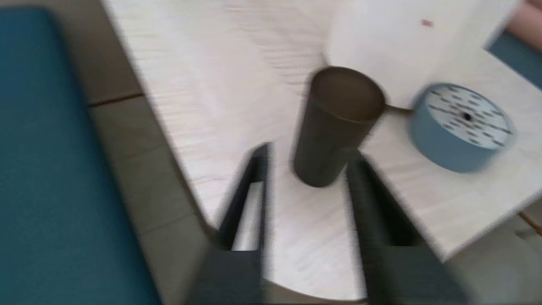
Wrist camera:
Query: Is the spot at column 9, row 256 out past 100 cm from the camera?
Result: No.
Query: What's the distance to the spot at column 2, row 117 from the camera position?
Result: 76.7 cm.
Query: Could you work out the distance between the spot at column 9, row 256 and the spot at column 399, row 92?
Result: 70.6 cm.
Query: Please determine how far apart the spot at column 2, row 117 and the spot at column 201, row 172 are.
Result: 68.8 cm.
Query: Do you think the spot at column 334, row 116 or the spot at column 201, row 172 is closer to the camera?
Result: The spot at column 334, row 116.
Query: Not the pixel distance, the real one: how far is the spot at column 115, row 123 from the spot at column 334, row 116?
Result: 143.3 cm.
